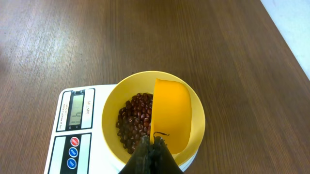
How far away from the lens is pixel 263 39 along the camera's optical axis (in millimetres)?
377

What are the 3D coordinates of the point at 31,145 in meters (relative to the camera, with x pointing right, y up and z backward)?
(-0.186, -0.089, -0.237)

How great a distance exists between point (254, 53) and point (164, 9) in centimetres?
24.1

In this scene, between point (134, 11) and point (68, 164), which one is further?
point (134, 11)

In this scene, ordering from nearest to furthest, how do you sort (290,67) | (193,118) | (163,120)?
(163,120)
(193,118)
(290,67)

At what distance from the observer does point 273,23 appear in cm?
40.5

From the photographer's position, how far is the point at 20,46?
0.324 m

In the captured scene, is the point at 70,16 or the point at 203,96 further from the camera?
the point at 70,16

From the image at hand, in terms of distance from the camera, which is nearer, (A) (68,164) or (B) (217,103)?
(A) (68,164)

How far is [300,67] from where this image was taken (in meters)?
0.342

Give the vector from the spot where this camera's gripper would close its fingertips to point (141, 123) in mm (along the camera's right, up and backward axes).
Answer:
(-16, -14, -114)

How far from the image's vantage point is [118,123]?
8.14 inches

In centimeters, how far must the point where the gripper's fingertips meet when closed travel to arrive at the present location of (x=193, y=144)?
9.5

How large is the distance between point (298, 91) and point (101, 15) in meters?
0.459

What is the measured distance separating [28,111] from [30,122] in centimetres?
1.9

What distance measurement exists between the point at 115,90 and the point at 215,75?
0.213m

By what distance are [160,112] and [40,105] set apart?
0.818ft

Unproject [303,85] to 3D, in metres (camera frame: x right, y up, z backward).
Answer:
(0.307, 0.003, -0.320)

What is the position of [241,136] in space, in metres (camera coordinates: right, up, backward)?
(0.148, -0.084, -0.263)

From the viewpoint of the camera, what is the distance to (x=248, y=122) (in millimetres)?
276

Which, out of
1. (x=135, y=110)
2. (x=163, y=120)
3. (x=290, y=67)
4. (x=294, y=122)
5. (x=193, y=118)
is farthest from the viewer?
(x=290, y=67)

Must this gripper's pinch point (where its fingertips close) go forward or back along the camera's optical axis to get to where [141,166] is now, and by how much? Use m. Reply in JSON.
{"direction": "back", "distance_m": 0.035}

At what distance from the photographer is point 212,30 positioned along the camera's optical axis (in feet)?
1.247

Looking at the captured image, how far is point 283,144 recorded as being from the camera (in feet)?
0.857

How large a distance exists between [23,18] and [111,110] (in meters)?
0.350

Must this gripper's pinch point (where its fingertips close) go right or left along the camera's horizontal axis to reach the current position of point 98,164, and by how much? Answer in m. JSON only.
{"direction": "left", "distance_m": 0.074}

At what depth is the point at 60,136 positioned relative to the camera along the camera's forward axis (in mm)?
230
